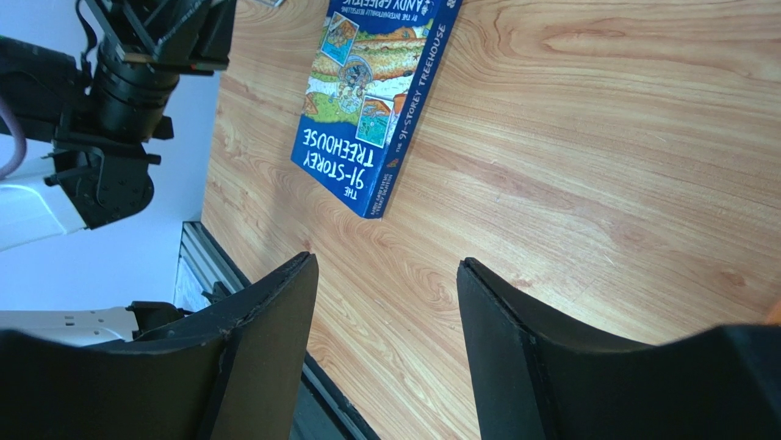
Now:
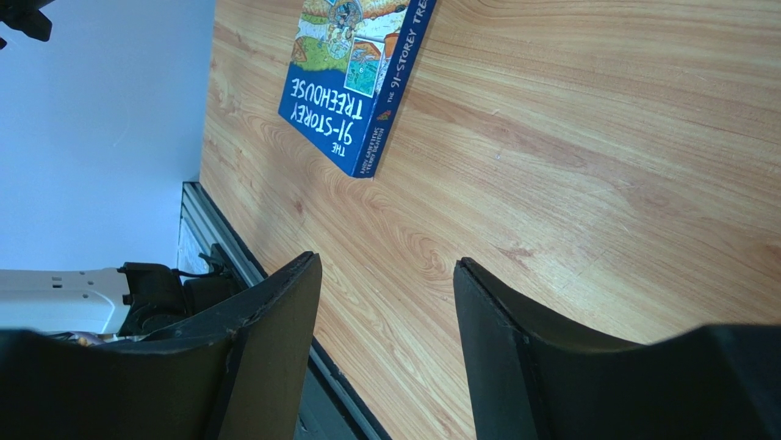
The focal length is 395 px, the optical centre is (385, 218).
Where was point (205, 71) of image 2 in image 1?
[210, 117]
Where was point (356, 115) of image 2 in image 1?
[368, 163]
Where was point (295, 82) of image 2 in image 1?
[307, 132]
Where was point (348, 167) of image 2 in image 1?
[360, 209]
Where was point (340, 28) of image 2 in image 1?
[351, 86]
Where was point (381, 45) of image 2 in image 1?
[390, 103]
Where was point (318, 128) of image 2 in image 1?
[331, 174]
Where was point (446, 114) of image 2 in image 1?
[449, 163]
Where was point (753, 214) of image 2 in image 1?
[710, 247]
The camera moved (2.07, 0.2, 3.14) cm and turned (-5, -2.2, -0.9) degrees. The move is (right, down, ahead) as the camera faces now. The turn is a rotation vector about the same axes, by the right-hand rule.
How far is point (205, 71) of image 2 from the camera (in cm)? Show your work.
Same point in image 1: (210, 117)
Lens distortion: small
Without the rotation = (210, 117) rotated by (5, 2.2, 0.9) degrees = (225, 79)
Shift in x = 225 - 205 = 20 px
Pixels from centre = 225 - 385 = -160 px
Depth = (focal length * move right - pixels from centre * move ahead) / shift = (395 * 2.07 - (-160) * 3.14) / 20 = (817.65 - (-502.4)) / 20 = 1320.05 / 20 = 66.0 cm
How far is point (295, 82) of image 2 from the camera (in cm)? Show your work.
Same point in image 1: (307, 132)
Lens distortion: small
Without the rotation = (307, 132) rotated by (5, 2.2, 0.9) degrees = (323, 95)
Shift in x = 323 - 295 = 28 px
Pixels from centre = 323 - 385 = -62 px
Depth = (focal length * move right - pixels from centre * move ahead) / shift = (395 * 2.07 - (-62) * 3.14) / 28 = (817.65 - (-194.68)) / 28 = 1012.33 / 28 = 36.2 cm
